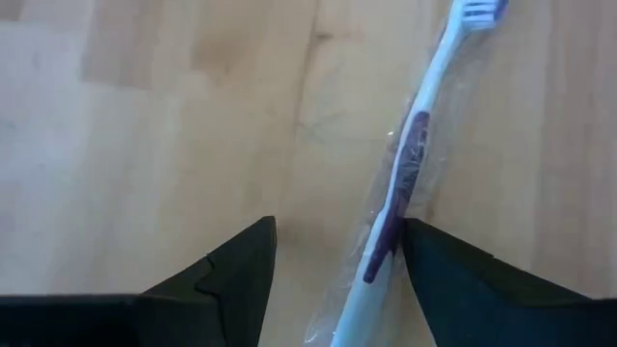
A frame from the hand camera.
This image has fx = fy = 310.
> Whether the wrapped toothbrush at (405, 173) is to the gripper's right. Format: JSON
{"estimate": true}
